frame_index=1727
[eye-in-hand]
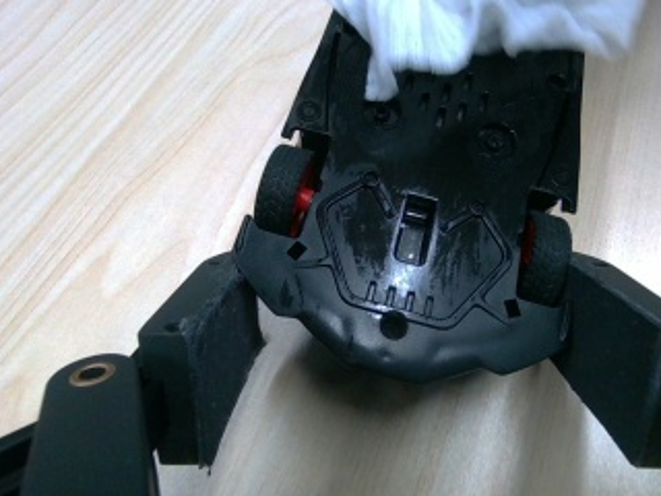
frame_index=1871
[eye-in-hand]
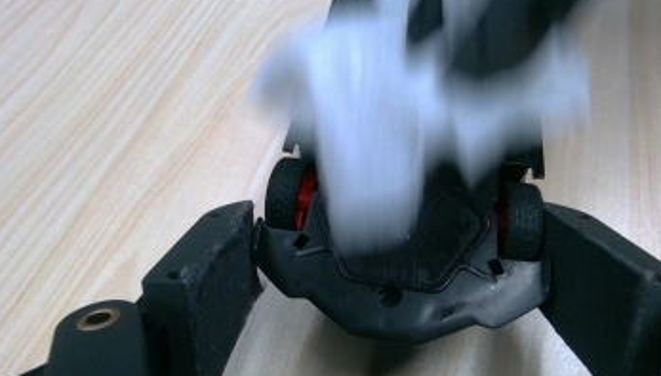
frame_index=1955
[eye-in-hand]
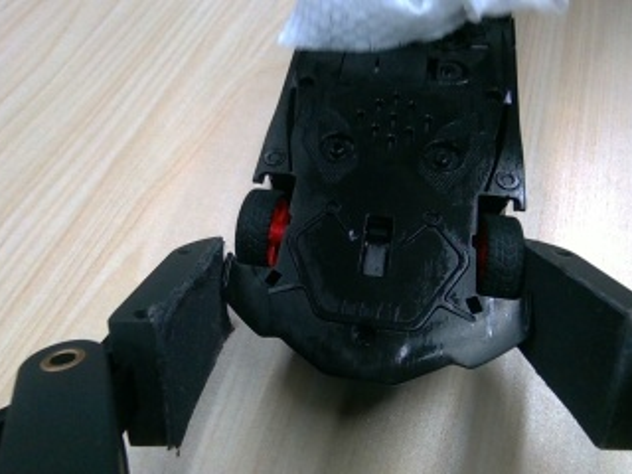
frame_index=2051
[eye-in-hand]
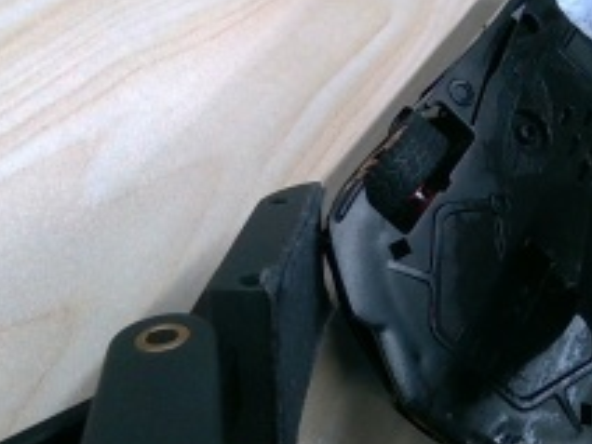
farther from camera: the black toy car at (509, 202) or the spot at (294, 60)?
spot at (294, 60)
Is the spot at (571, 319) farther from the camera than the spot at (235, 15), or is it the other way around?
spot at (235, 15)
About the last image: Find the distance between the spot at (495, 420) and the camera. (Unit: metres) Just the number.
0.084
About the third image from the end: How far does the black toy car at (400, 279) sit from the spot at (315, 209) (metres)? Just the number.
0.024
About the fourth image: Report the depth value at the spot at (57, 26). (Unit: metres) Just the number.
0.147
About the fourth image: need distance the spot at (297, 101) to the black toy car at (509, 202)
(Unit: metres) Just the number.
0.070
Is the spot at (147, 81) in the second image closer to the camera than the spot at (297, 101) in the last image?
no
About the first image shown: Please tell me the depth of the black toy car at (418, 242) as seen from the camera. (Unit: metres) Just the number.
0.082
